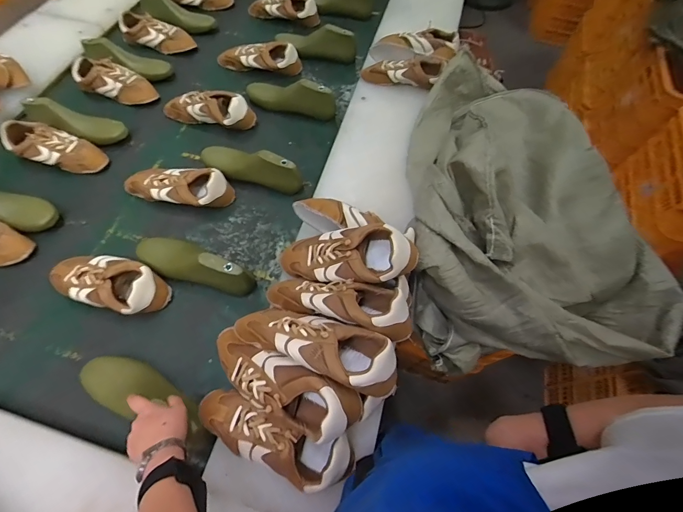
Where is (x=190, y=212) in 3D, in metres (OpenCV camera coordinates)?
(-0.350, -0.102, 0.779)

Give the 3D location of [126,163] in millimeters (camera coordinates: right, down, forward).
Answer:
(-553, -238, 855)

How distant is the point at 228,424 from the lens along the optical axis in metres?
0.522

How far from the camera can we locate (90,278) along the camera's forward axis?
650 mm

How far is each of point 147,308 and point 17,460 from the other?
0.281 m

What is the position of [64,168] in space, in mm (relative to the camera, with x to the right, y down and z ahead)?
(-686, -218, 818)

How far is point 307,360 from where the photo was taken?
0.470 m

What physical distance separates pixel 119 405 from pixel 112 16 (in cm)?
124.7

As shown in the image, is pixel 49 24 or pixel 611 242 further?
pixel 49 24

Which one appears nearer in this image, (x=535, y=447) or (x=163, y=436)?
(x=535, y=447)

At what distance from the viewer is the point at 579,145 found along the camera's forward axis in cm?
76.6

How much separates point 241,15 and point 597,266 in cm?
132.0

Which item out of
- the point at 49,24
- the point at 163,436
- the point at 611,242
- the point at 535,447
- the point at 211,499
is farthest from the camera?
the point at 49,24

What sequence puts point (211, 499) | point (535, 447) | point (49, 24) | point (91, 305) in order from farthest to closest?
point (49, 24), point (91, 305), point (211, 499), point (535, 447)

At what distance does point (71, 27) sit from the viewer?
3.462 feet

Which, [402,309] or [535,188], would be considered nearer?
[402,309]

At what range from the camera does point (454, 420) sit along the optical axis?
4.786ft

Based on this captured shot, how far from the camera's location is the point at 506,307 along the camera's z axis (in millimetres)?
663

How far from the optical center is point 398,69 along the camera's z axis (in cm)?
93.4

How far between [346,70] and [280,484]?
108.0cm

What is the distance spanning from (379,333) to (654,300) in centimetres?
66.6

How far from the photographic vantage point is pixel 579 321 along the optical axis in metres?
0.681

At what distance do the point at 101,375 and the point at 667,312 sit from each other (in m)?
1.115
